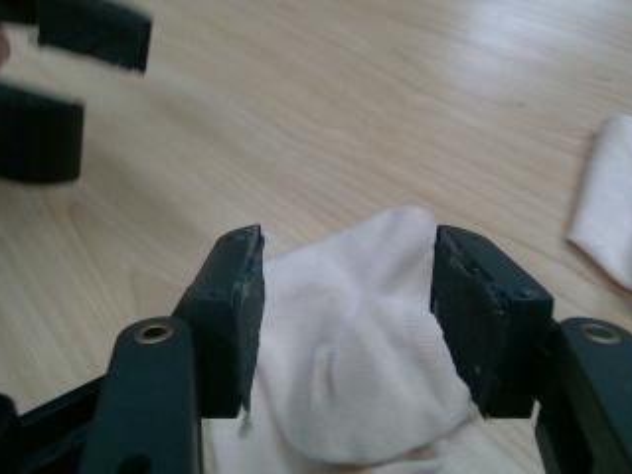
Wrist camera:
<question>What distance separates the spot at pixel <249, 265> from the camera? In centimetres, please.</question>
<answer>8.4 cm</answer>
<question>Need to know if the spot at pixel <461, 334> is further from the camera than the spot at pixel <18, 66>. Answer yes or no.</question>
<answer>no</answer>
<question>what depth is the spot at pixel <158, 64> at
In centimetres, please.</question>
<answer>29.2 cm</answer>
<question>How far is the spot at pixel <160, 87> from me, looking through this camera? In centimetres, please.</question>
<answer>27.2 cm</answer>
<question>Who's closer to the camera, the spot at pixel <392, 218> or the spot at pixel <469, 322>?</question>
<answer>the spot at pixel <469, 322></answer>
